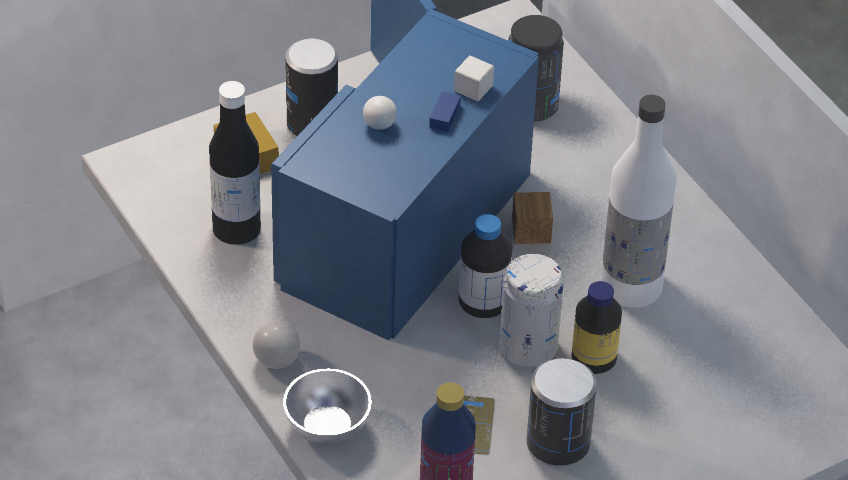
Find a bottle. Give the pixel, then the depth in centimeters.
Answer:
(640, 212), 314.8 centimeters

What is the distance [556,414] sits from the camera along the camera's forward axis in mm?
3018

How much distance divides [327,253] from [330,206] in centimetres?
8.0

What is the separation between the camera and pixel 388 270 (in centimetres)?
313.1

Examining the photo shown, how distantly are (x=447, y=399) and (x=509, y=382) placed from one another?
0.852ft

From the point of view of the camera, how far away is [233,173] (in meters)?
3.234

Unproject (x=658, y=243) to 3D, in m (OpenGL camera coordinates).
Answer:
(0.278, -0.004, -3.194)

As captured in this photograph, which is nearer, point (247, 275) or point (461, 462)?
point (461, 462)

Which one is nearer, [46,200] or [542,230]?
[542,230]

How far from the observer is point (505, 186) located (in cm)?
335.5

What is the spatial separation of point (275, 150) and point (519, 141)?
31.1 centimetres

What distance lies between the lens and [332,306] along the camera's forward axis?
3.233 meters

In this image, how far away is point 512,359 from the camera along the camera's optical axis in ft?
10.448

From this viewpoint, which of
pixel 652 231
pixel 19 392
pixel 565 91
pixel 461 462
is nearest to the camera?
pixel 461 462

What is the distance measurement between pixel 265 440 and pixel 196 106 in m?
0.508

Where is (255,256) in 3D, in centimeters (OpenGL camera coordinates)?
(-20.7, -2.0, -330.8)

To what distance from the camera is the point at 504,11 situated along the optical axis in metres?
3.642

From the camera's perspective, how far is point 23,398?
155.34 inches
